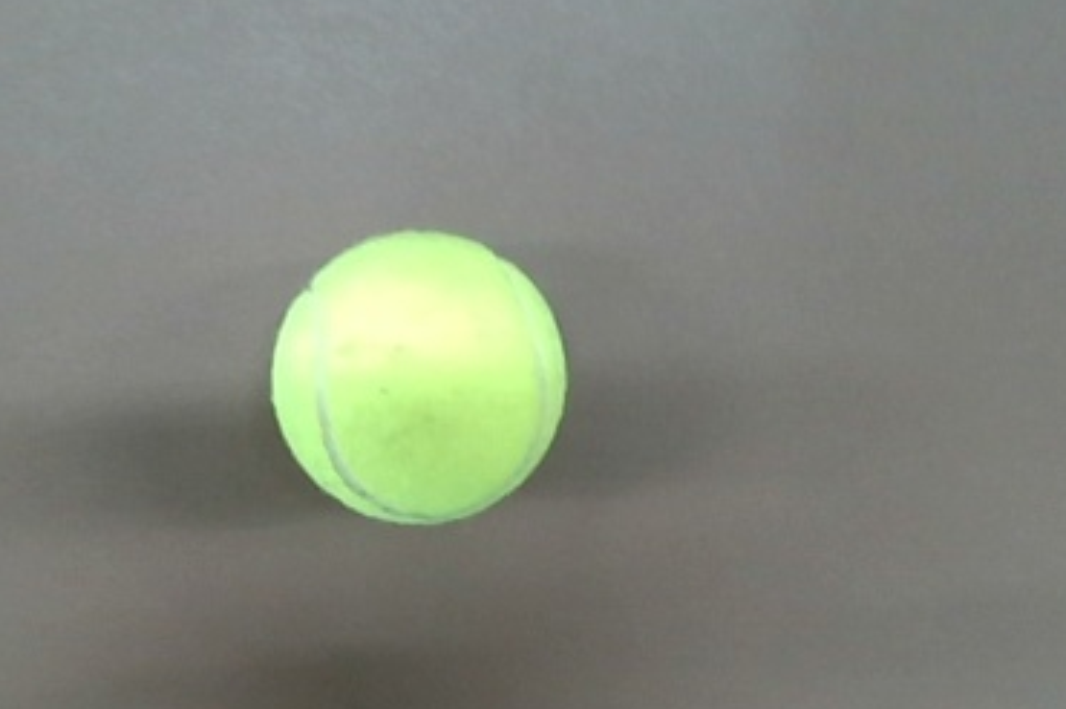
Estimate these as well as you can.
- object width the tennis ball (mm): 63
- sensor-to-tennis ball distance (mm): 225
